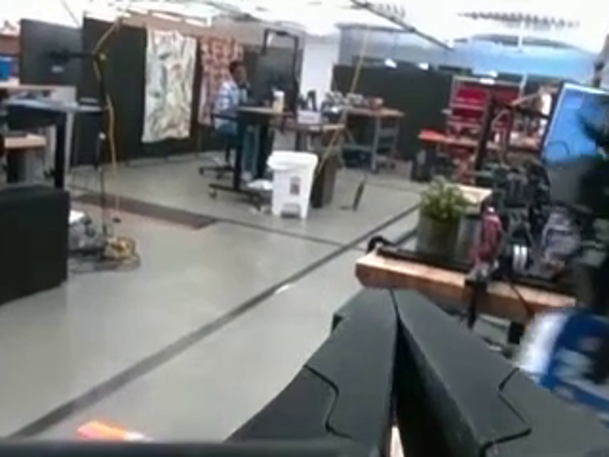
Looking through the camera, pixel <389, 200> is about 5.99 meters away.
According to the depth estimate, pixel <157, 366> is 2.92 meters from the camera.
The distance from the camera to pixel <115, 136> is 4.97 meters.
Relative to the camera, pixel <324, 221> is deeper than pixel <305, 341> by 2.41 meters.
